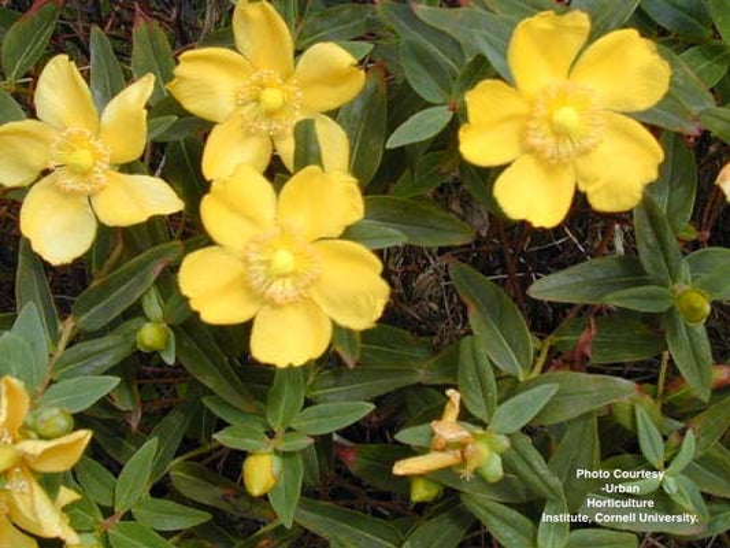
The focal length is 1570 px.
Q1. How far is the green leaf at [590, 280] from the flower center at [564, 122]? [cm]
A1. 5.0 cm

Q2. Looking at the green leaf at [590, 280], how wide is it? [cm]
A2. 1.2 cm

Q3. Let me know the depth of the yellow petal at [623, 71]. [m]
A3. 0.389 m

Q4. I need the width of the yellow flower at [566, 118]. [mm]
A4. 54 mm

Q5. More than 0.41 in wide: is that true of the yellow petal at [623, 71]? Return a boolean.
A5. true

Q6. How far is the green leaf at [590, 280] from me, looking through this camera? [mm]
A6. 417 mm

